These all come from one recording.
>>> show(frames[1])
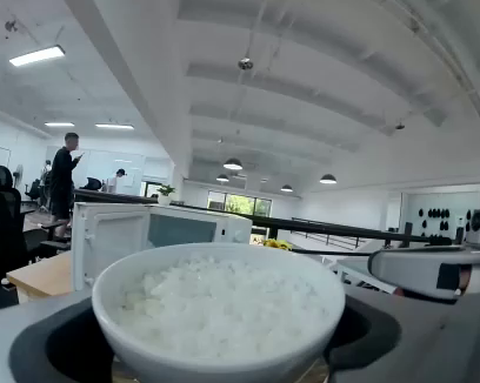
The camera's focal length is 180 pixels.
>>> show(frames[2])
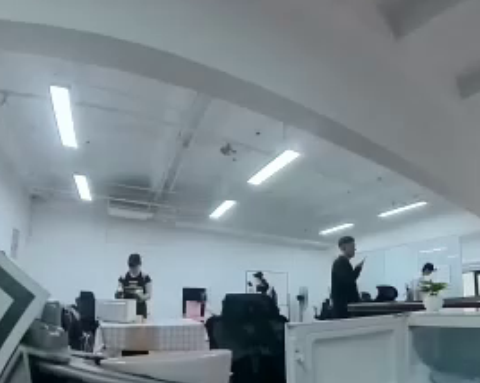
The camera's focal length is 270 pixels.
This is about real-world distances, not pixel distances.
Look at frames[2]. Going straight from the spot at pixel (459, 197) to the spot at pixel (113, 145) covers 4.98 meters.
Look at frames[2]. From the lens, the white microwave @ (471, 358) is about 0.44 meters away.
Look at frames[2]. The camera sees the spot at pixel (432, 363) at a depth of 0.55 meters.
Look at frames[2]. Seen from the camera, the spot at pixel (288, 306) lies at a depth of 5.40 meters.
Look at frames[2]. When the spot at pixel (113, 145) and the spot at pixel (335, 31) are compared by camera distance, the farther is the spot at pixel (113, 145).
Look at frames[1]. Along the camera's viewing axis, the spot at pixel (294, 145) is 5.61 meters out.
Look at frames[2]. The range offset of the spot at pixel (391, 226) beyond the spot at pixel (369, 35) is 3.02 meters.
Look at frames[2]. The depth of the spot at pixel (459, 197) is 2.39 meters.
